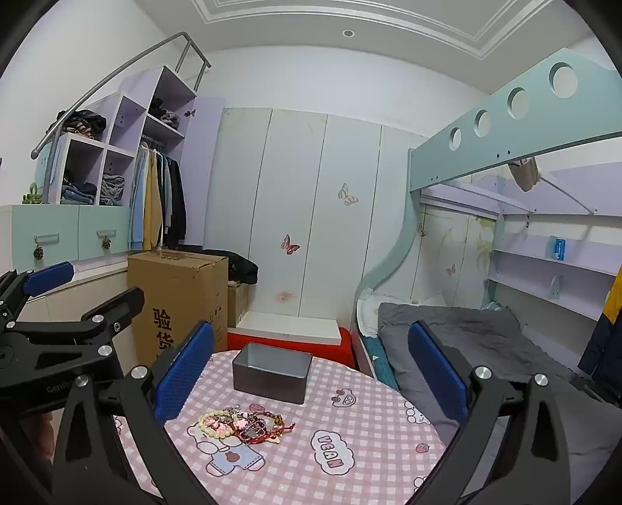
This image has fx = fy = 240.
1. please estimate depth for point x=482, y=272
5.2 feet
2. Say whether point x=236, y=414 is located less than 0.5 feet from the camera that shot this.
no
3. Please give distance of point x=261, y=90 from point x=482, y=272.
7.4 feet
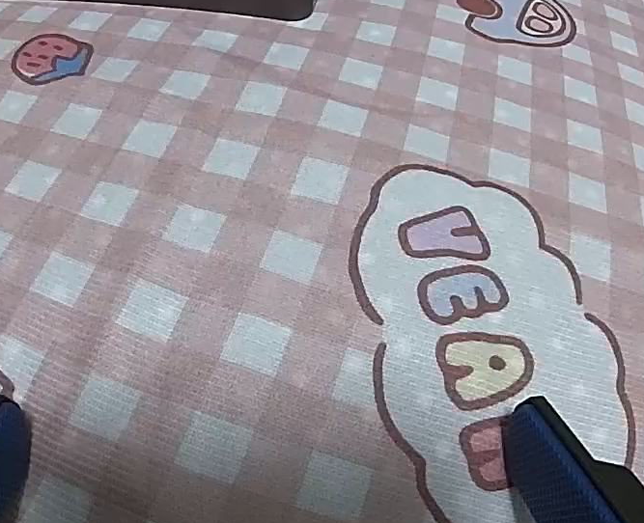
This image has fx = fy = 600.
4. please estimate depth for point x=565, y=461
0.3 feet
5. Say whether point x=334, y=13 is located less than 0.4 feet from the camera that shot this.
no
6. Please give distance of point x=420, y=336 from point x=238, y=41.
0.4 feet
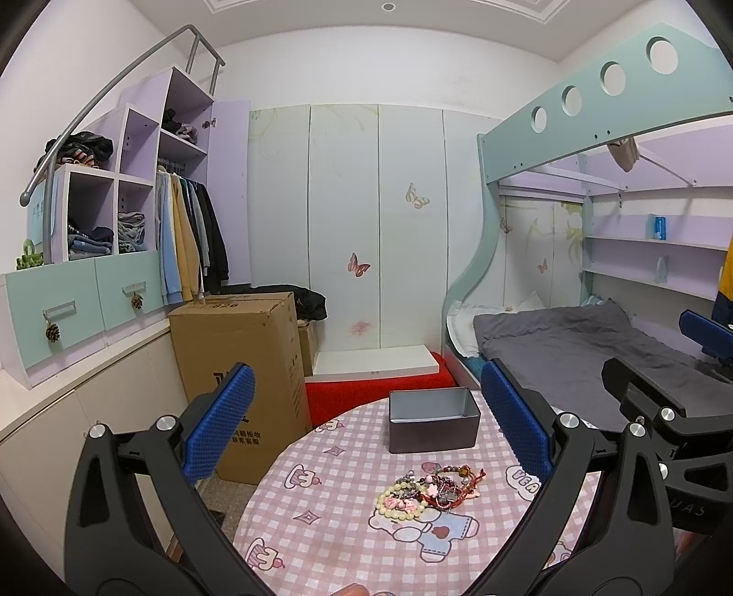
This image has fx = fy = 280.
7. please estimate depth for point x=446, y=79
4.7 feet
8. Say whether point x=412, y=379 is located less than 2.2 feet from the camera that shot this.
no
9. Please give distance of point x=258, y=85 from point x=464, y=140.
4.4 feet
